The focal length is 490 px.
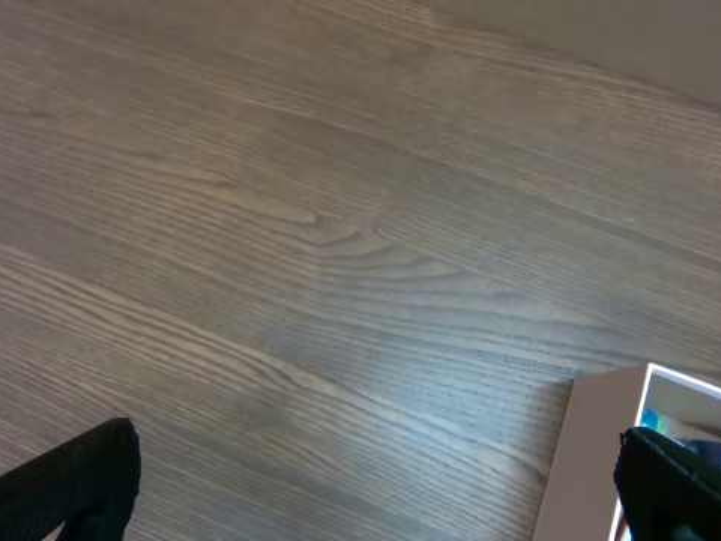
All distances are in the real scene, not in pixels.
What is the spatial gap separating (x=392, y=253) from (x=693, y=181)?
0.290m

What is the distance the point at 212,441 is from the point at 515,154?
1.146 feet

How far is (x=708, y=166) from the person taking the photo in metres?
0.439

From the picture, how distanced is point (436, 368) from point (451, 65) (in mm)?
291

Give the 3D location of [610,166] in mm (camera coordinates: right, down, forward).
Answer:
(231, -96, 437)

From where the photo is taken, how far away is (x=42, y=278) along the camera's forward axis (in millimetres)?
395

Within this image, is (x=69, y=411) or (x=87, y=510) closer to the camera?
(x=87, y=510)

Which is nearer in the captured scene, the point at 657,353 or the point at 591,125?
the point at 657,353

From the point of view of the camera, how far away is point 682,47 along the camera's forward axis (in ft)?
1.357

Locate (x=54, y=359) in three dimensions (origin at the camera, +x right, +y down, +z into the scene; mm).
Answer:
(-230, 67, 376)

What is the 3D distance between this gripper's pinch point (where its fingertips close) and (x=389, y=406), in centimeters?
28.3

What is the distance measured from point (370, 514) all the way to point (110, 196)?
12.95 inches

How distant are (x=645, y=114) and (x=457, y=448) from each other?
36.0 centimetres

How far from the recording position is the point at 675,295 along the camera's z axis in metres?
0.400

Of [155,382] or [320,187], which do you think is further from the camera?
[320,187]

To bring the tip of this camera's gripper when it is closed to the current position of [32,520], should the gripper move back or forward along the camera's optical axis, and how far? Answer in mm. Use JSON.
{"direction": "back", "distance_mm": 26}

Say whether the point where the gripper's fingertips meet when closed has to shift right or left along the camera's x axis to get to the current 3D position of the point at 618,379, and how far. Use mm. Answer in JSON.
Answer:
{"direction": "right", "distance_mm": 163}

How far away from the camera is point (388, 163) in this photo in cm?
43.4

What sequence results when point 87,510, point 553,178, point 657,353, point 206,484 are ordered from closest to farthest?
point 87,510 < point 206,484 < point 657,353 < point 553,178

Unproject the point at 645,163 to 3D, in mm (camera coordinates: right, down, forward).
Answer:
(264, -100, 438)

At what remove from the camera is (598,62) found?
0.466m

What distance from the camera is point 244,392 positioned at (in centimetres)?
37.1

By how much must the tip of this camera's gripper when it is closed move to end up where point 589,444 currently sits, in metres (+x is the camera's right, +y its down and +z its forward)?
(0.141, 0.076, 0.205)

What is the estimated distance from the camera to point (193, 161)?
43.0 centimetres

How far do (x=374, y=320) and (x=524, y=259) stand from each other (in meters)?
0.138

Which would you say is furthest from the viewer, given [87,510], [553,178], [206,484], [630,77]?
[630,77]

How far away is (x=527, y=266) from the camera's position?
40.6 centimetres
